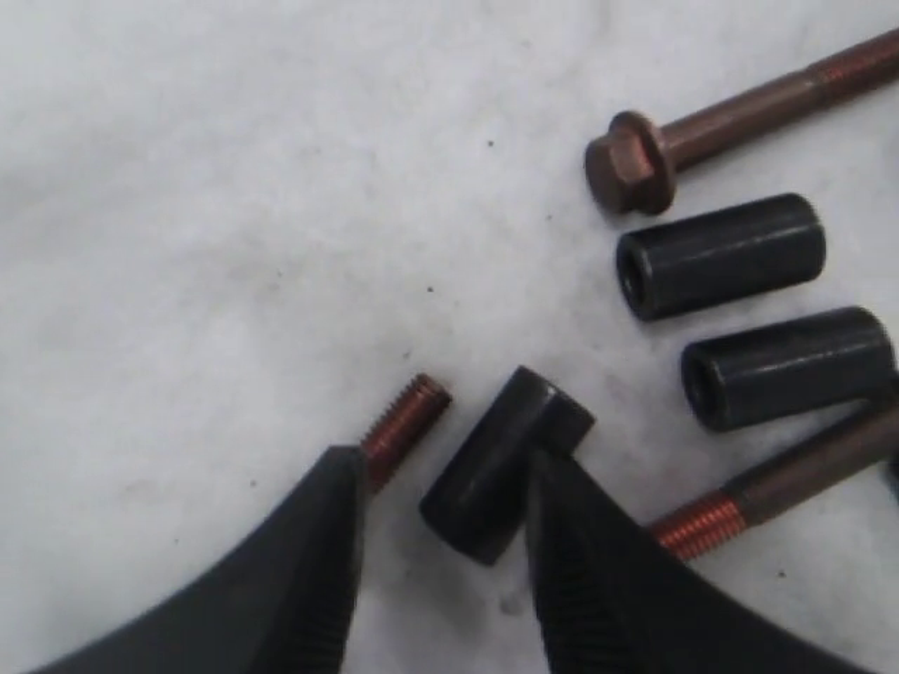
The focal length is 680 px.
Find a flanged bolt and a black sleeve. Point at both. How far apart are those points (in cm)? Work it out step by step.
Flanged bolt: pixel (732, 118), depth ≈ 13.6 cm
Black sleeve: pixel (500, 465), depth ≈ 12.8 cm
Offset in the image plane ≈ 8.1 cm
Depth offset = 13.6 − 12.8 = 0.8 cm
Distance = √(offset in the image plane² + depth offset²) = √(8.1² + 0.8²) = 8.1 cm
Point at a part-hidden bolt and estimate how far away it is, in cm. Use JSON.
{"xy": [801, 471], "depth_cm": 13.5}
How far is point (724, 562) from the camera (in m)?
0.144
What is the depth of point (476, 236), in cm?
14.0
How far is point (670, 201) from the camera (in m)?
0.132
